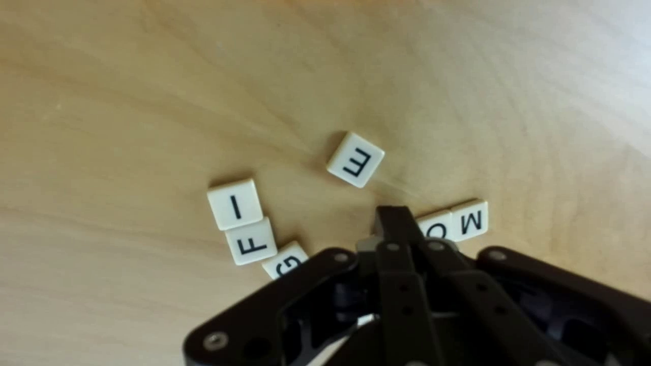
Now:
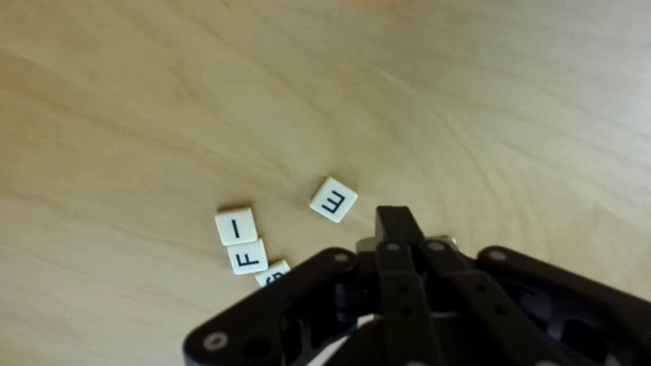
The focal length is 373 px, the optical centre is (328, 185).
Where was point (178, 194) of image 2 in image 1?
[155, 168]
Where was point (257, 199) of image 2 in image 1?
[260, 166]
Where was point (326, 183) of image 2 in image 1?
[347, 139]
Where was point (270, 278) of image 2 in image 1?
[281, 265]
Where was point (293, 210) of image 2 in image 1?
[306, 177]
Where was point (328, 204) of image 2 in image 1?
[350, 165]
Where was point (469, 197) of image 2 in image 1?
[504, 146]
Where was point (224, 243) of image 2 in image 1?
[221, 227]
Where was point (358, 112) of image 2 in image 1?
[385, 45]
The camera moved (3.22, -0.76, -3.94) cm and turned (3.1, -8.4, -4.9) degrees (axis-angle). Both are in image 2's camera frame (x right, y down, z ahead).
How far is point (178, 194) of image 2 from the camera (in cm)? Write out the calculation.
Same point in image 1: (155, 168)
Lens distortion: small
Corrected for the turn = (155, 168) rotated by (-3.1, 8.4, 4.9) degrees = (219, 177)
Shift in x = 219 - 178 = 41 px
Pixels from centre = 219 - 328 = -109 px
Depth = (focal length * move right - pixels from centre * move ahead) / shift = (373 * 3.22 - (-109) * (-3.94)) / 41 = (1201.06 - 429.46) / 41 = 771.6 / 41 = 18.8 cm
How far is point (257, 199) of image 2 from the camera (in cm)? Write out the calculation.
Same point in image 1: (260, 166)
Lens distortion: small
Corrected for the turn = (260, 166) rotated by (-3.1, 8.4, 4.9) degrees = (316, 183)
Shift in x = 316 - 257 = 59 px
Pixels from centre = 316 - 328 = -12 px
Depth = (focal length * move right - pixels from centre * move ahead) / shift = (373 * 3.22 - (-12) * (-3.94)) / 59 = (1201.06 - 47.28) / 59 = 1153.78 / 59 = 19.6 cm
